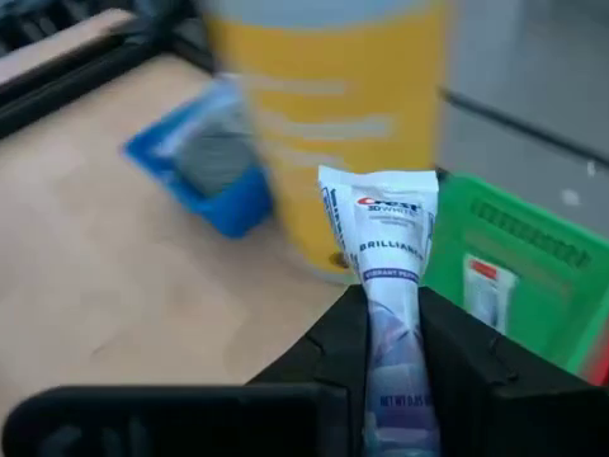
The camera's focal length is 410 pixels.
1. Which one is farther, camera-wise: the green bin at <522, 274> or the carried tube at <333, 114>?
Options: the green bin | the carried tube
the green bin
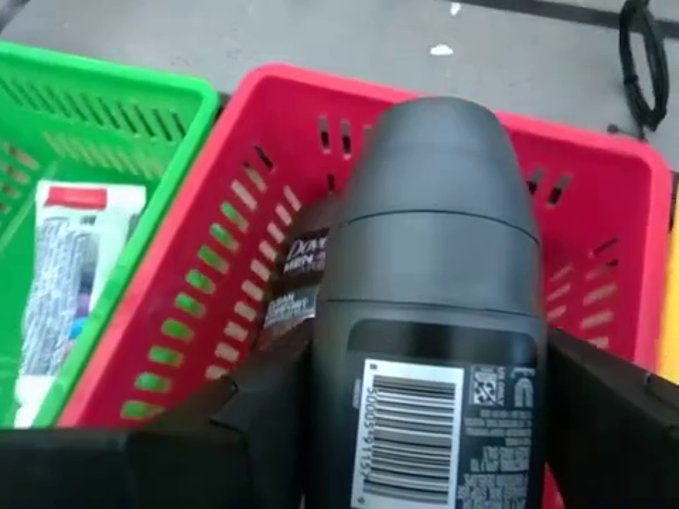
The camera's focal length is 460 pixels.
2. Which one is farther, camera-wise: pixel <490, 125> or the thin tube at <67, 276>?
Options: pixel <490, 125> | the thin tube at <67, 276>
the thin tube at <67, 276>
